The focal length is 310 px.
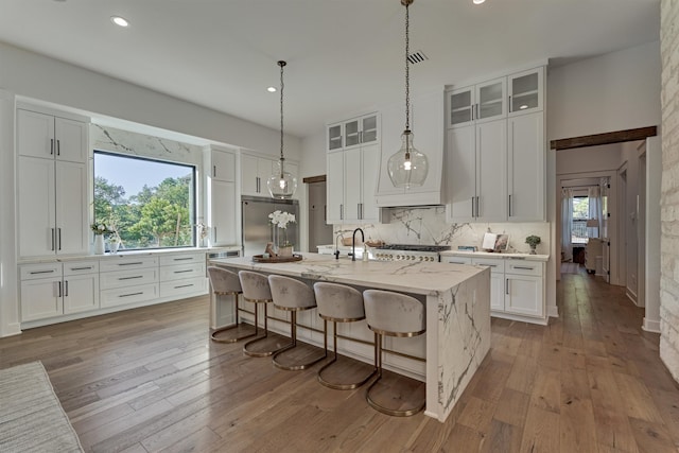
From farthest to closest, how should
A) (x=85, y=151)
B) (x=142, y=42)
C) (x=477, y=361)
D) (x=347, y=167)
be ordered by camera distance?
1. (x=347, y=167)
2. (x=85, y=151)
3. (x=142, y=42)
4. (x=477, y=361)

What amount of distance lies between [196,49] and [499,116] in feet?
12.5

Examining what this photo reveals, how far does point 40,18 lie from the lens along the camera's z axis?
295 cm

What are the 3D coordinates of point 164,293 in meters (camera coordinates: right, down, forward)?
(-2.82, 1.08, 4.97)

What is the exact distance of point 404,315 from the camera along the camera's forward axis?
2078mm

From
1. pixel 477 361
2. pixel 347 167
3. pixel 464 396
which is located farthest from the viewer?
pixel 347 167

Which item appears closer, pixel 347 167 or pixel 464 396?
pixel 464 396

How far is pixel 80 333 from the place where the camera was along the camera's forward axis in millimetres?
3590

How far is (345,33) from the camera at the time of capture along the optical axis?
317 cm

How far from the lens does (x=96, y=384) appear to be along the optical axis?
2.46 m

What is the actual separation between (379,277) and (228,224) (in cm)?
428

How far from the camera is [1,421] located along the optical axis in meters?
1.97

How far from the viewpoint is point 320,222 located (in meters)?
7.39

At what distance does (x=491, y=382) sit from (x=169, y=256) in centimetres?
481

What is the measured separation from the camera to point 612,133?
366 cm

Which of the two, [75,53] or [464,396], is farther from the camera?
[75,53]

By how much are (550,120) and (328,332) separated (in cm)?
388

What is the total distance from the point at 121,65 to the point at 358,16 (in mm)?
3006

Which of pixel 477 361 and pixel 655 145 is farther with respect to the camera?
pixel 655 145

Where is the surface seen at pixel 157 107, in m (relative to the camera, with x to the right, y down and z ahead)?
(-2.73, -1.78, 4.61)

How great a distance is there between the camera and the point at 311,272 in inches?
106

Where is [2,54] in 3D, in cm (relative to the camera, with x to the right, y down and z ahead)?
(-373, -190, 340)

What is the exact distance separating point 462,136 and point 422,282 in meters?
3.01
